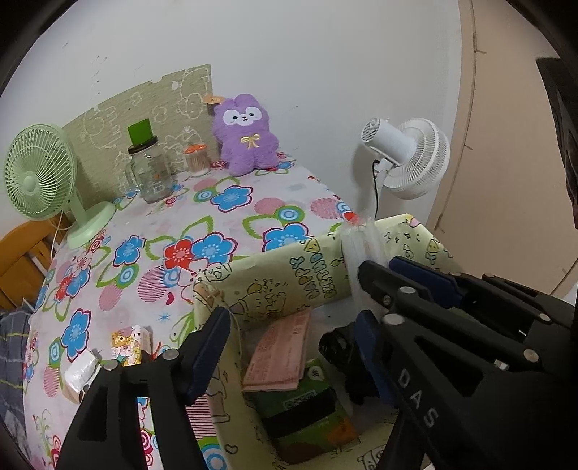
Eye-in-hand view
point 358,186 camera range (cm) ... 83.3
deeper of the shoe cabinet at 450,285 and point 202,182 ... No shoe cabinet in view.
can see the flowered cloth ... YES.
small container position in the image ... 197,159
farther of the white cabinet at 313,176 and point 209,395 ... No white cabinet in view.
